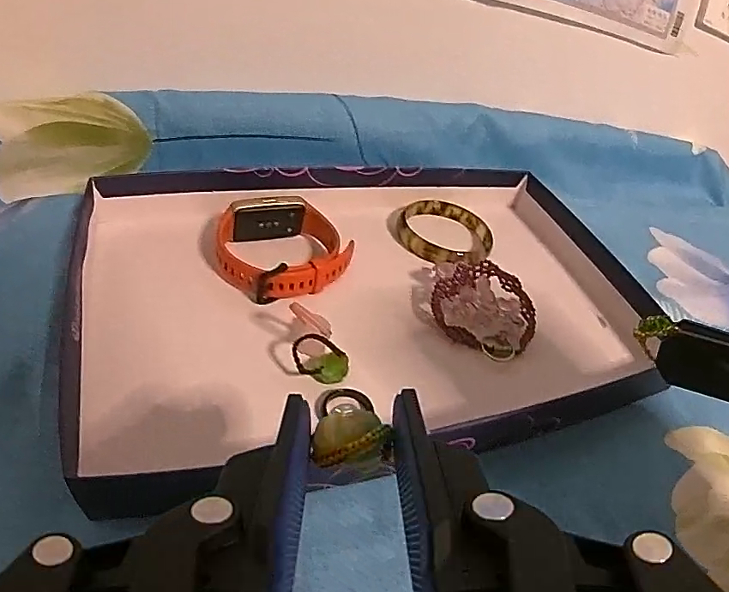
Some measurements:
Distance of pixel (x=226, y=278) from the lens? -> Approx. 0.259 m.
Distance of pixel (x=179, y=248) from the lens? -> Approx. 0.273 m.
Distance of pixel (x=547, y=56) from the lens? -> Approx. 0.408 m.
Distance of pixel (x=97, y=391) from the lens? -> Approx. 0.195 m.
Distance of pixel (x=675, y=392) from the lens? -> Approx. 0.263 m.
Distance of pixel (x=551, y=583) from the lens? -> Approx. 0.063 m.
